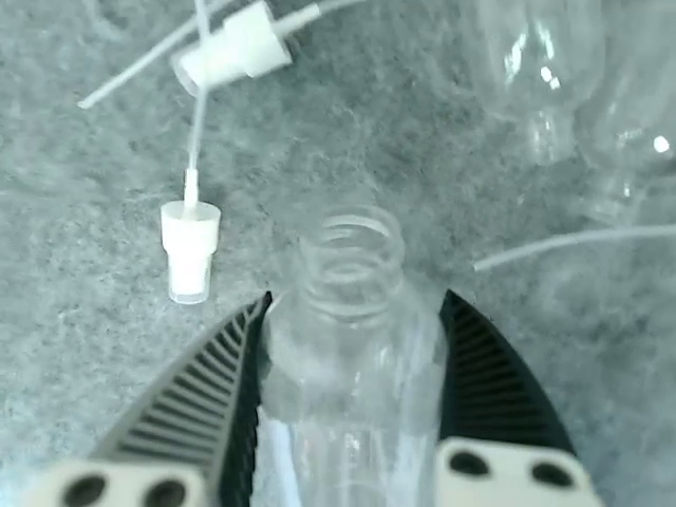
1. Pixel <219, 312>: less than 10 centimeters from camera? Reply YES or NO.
NO
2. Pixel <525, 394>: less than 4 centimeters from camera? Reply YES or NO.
NO
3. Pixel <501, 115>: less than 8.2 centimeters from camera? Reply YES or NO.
NO
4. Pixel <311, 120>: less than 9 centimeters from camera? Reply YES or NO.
NO
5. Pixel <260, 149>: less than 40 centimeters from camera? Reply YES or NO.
YES
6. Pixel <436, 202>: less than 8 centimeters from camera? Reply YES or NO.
NO
